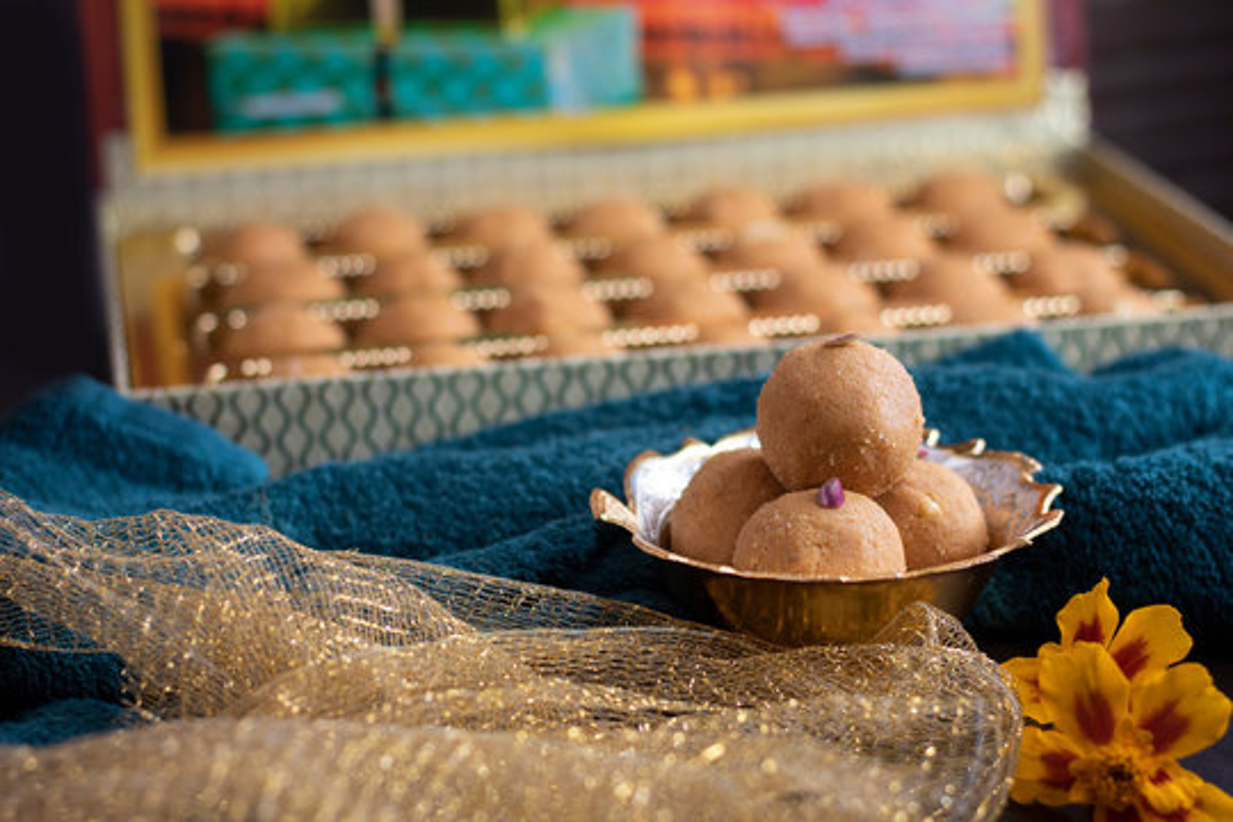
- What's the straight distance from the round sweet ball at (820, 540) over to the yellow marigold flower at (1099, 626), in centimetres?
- 6.9 cm
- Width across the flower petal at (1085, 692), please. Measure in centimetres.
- 1.9 cm
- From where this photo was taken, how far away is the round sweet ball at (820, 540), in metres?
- 0.549 m
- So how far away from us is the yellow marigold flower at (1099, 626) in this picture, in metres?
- 0.544 m
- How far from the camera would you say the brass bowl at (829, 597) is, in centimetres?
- 55.0 cm
